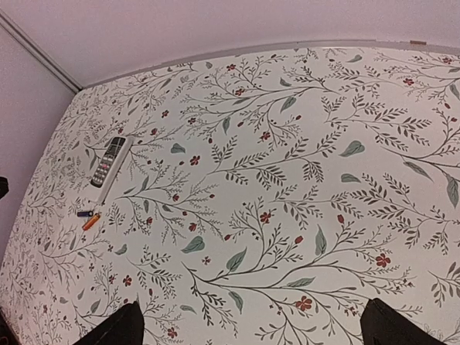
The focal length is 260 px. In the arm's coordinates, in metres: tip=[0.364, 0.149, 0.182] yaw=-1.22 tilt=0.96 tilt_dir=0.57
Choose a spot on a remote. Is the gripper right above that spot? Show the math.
Remote: at (119, 146)
Spot straight below the gripper: (304, 314)
Offset right in the image ≈ -0.297 m
Offset up in the image ≈ 0.275 m
Image right, in the arm's axes = (cos(yaw), sin(yaw)) = (cos(-1.22), sin(-1.22)) = (0.344, -0.939)
Image up, in the arm's axes = (-sin(yaw), cos(yaw)) = (0.939, 0.344)
Move = offset right · image right + offset up · image up = -0.297 · (0.344, -0.939) + 0.275 · (0.939, 0.344) = (0.156, 0.373) m
Goal = tip + move = (0.364, 0.149) + (0.156, 0.373) = (0.520, 0.522) m
Distance to move = √(0.156² + 0.373²) = 0.404 m
Lined up (within 0.02 m)? 0.404 ≥ 0.02, so no
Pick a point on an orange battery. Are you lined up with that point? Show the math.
Orange battery: at (97, 216)
Spot straight below the gripper: (304, 314)
Offset right in the image ≈ -0.329 m
Offset up in the image ≈ 0.148 m
Image right, in the arm's axes = (cos(yaw), sin(yaw)) = (cos(-1.22), sin(-1.22)) = (0.344, -0.939)
Image up, in the arm's axes = (-sin(yaw), cos(yaw)) = (0.939, 0.344)
Move = offset right · image right + offset up · image up = -0.329 · (0.344, -0.939) + 0.148 · (0.939, 0.344) = (0.026, 0.360) m
Goal = tip + move = (0.364, 0.149) + (0.026, 0.360) = (0.390, 0.509) m
Distance to move = √(0.026² + 0.360²) = 0.361 m
Lined up (within 0.02 m)? 0.361 ≥ 0.02, so no
